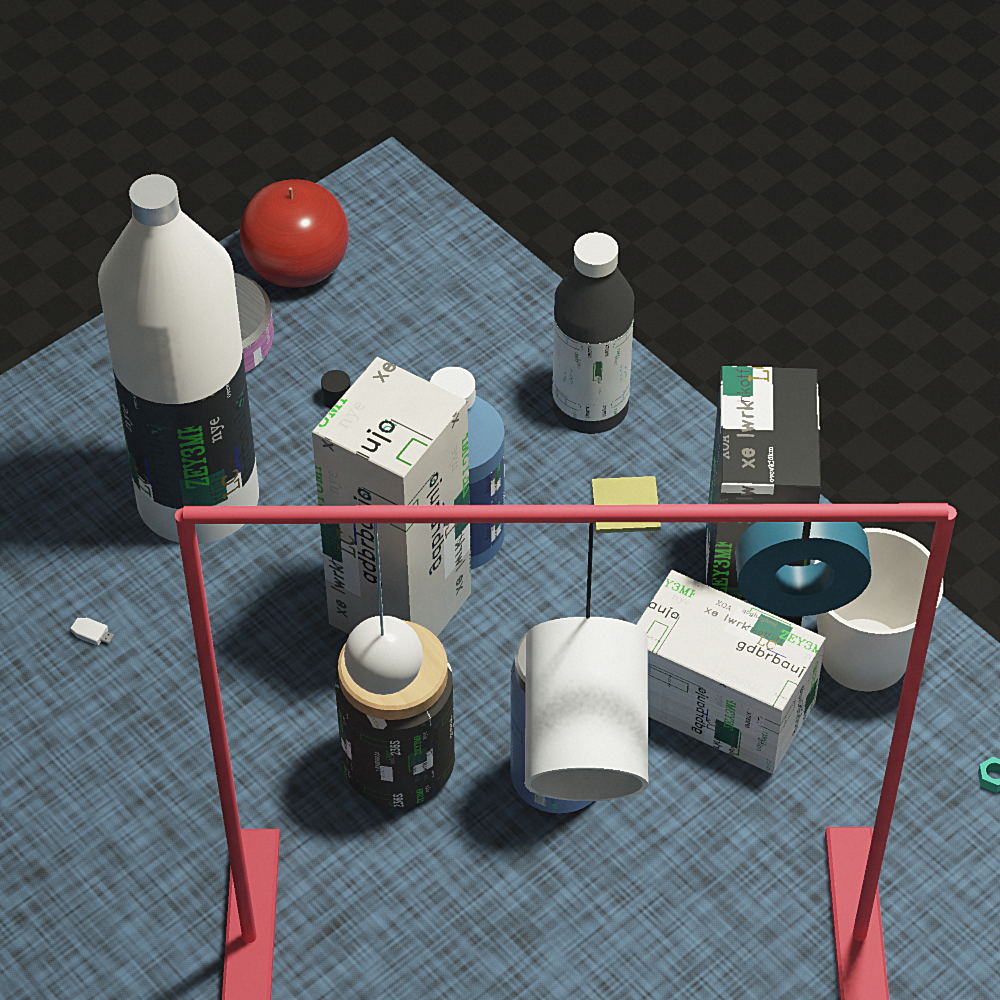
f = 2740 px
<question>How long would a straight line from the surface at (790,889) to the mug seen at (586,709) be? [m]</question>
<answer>0.39 metres.</answer>
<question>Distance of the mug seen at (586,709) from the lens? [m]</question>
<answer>1.44 metres.</answer>
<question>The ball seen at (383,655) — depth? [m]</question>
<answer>1.47 metres.</answer>
